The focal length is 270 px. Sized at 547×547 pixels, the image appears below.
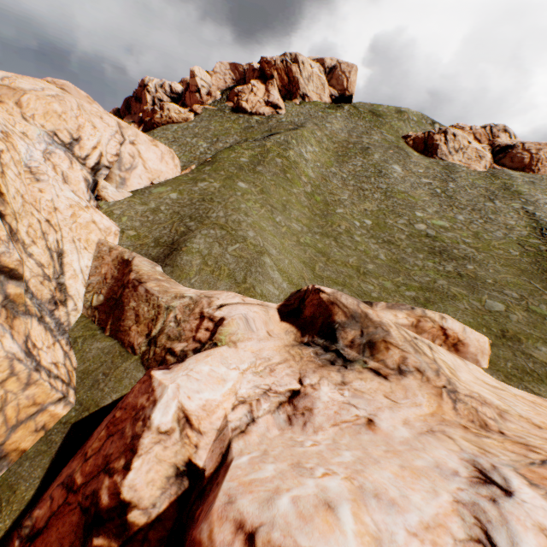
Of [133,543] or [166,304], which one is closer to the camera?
[133,543]

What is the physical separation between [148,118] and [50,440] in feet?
217

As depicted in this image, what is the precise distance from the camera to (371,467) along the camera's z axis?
6195 mm

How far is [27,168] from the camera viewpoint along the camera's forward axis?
16266 mm

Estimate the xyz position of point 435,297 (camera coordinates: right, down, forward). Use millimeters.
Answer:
(12205, 1836, 20609)

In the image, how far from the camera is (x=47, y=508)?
26.3ft

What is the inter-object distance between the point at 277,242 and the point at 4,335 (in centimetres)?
1670

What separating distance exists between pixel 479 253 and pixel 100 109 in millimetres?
38528

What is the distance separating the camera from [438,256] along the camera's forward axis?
1004 inches

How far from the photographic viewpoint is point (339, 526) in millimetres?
4555

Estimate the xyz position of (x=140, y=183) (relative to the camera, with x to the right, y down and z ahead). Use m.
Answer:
(-13.74, -9.32, 28.28)

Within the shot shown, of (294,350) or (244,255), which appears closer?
(294,350)

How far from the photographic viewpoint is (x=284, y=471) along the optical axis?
6.27 metres

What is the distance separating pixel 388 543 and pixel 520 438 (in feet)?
22.4

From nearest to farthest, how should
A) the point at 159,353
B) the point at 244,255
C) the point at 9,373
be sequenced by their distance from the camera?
1. the point at 9,373
2. the point at 159,353
3. the point at 244,255

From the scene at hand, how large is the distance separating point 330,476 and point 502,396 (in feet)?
31.9

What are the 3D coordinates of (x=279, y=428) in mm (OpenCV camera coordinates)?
(213, 5162, 9102)

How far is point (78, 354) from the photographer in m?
14.1

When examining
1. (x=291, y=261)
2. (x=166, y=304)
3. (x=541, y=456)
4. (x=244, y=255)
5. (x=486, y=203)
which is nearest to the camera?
(x=541, y=456)

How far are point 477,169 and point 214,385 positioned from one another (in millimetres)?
56399

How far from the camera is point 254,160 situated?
1368 inches

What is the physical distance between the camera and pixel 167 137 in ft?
174

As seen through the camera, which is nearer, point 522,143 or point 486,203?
point 486,203
